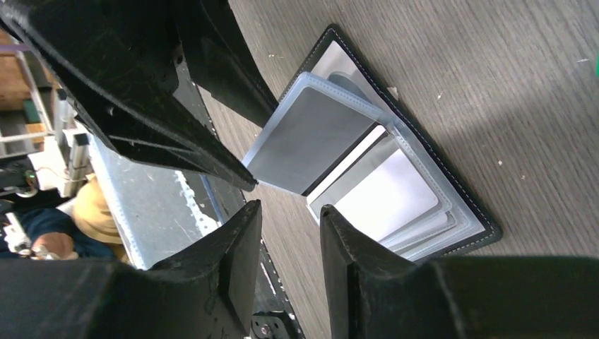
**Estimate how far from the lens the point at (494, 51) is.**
5 in

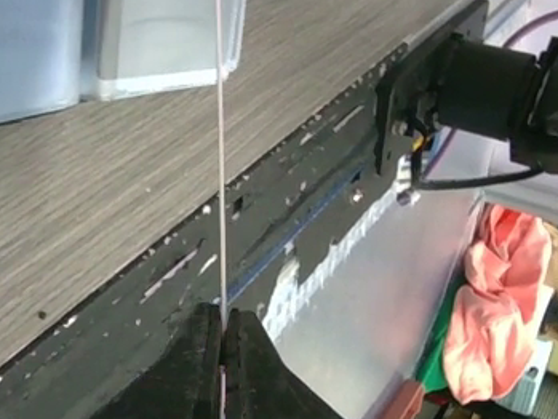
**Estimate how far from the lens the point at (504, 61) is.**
19 in

